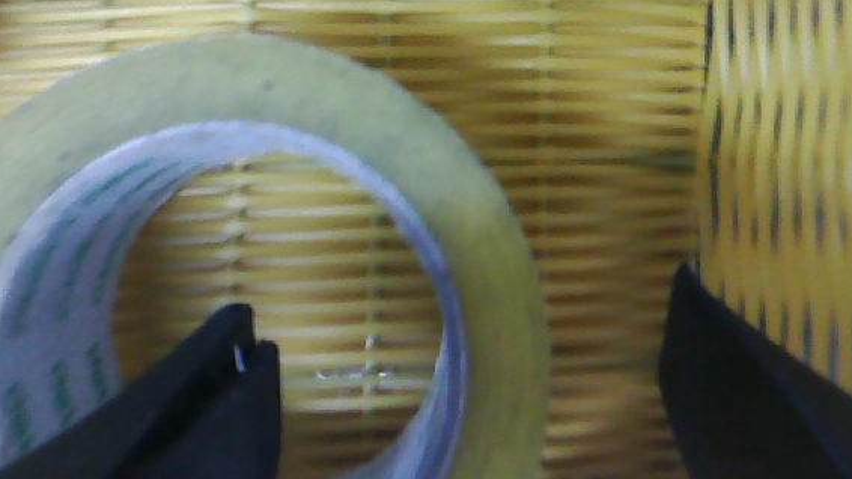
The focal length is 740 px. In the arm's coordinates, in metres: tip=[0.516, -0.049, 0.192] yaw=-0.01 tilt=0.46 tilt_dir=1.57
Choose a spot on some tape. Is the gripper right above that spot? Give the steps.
Tape: pixel (73, 173)
Going straight down, the gripper lands at: (470, 343)
Gap right in the image ≈ -0.066 m
Gap up in the image ≈ 0.030 m
Image right, in the arm's axes = (cos(yaw), sin(yaw)) = (cos(-0.01), sin(-0.01)) = (1.000, -0.010)
Image up, in the arm's axes = (-sin(yaw), cos(yaw)) = (0.010, 1.000)
Move = gap right × image right + gap up × image up = -0.066 × (1.000, -0.010) + 0.030 × (0.010, 1.000) = (-0.066, 0.031) m
Target = tip + move = (0.516, -0.049) + (-0.066, 0.031) = (0.450, -0.018) m
Distance to move = √((-0.066)² + 0.031²) = 0.073 m
Lined up (within 0.02 m)? 0.073 ≥ 0.02, so no
